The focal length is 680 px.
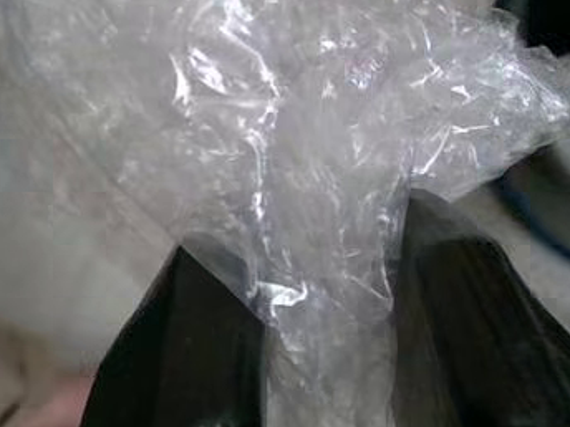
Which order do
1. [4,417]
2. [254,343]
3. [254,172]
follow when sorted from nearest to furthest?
[254,343]
[254,172]
[4,417]

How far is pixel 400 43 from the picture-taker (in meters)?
0.104

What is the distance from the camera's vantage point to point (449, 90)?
0.102 metres

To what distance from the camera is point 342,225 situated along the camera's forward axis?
88 millimetres

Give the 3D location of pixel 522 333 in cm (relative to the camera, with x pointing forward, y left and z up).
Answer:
(6.7, -2.3, -1.2)

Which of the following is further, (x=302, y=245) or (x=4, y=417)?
(x=4, y=417)

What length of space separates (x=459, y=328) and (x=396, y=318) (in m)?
0.016

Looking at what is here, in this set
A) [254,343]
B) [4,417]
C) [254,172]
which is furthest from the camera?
[4,417]

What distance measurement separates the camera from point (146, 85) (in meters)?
0.098

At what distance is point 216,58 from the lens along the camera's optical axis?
98 millimetres

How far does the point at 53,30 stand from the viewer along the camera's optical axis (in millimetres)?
103

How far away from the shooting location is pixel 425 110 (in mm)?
99

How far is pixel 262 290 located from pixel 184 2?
4.7 cm

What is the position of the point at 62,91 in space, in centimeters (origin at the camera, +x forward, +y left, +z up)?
(10.1, 3.4, 1.9)

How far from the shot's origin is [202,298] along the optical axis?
7.1cm

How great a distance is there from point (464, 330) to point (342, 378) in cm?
2.6

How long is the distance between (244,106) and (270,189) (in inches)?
0.54

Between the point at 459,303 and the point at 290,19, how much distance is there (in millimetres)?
53

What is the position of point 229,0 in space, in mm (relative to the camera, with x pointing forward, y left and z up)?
(101, 9, 33)

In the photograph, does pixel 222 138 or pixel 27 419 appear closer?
pixel 222 138

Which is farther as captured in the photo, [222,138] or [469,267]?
[222,138]

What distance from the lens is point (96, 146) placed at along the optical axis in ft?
0.322

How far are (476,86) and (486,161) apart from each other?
0.012 metres
